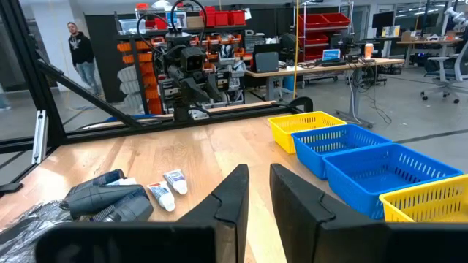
**Could you estimate how far the blue bin @ (376, 170) is from the fingertips of the gripper? Roughly is fine. Use a full sentence.**
The gap between the jaw tips and the blue bin @ (376, 170) is about 393 millimetres.

